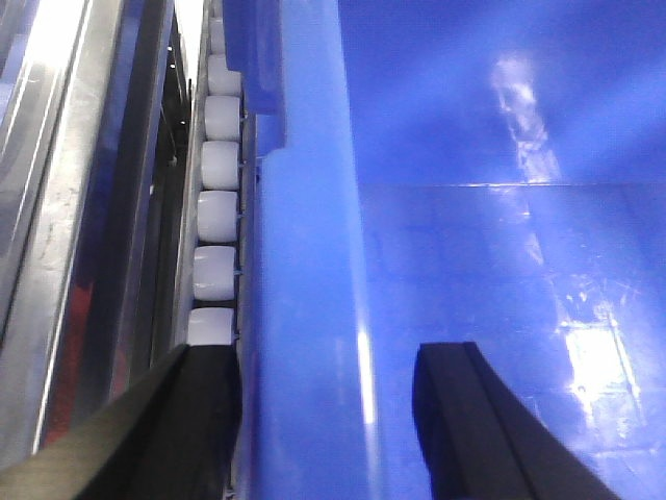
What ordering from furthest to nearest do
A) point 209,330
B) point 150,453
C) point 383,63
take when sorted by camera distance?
point 209,330 → point 383,63 → point 150,453

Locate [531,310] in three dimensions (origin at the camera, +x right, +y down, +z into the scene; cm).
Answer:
(11.8, 4.6, 29.0)

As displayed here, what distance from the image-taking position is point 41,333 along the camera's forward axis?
0.791 ft

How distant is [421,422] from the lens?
102 millimetres

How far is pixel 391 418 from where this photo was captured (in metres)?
0.267

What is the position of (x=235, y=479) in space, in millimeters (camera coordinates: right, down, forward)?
(-17, 51, 106)

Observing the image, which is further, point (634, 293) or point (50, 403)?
point (634, 293)

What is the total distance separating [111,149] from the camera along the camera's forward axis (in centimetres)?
31.0

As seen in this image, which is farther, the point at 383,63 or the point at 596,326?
the point at 596,326

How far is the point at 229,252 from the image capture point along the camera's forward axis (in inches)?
11.45

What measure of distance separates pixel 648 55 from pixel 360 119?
0.440 ft

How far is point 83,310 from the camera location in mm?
262

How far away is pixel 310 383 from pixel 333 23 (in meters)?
0.088

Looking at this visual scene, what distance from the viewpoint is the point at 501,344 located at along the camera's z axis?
10.98 inches

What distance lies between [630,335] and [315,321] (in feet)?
0.872

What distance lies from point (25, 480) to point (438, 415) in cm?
6.2

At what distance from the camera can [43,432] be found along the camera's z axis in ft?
0.734

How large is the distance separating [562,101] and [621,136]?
0.197 ft

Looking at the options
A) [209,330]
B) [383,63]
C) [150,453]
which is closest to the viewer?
[150,453]

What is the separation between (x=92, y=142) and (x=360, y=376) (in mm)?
260

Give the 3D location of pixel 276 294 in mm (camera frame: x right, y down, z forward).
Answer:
(-8, 12, 95)

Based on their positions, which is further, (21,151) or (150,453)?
(21,151)

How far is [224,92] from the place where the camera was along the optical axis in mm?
356
